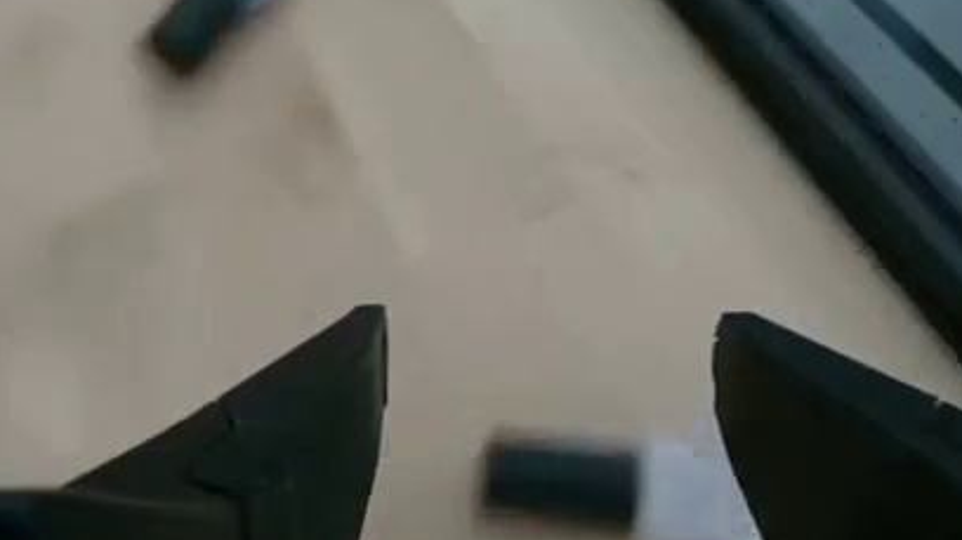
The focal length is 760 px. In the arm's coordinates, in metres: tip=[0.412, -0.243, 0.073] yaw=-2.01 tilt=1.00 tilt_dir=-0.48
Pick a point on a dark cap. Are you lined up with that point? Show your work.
Dark cap: pixel (621, 479)
Where the gripper would land if it went straight down: (504, 457)
Error right in the image ≈ 0.023 m
Error up in the image ≈ -0.005 m
Image right, in the arm's axes = (cos(yaw), sin(yaw)) = (cos(-2.01), sin(-2.01)) = (-0.425, -0.905)
Image up, in the arm's axes = (-sin(yaw), cos(yaw)) = (0.905, -0.425)
Move = error right * image right + error up * image up = 0.023 * (-0.425, -0.905) + (-0.005) * (0.905, -0.425) = (-0.014, -0.019) m
Target = tip + move = (0.412, -0.243) + (-0.014, -0.019) = (0.398, -0.262) m
Distance to move = sqrt((-0.014)^2 + (-0.019)^2) = 0.024 m
Lined up (within 0.02 m)? 0.024 >= 0.02, so no
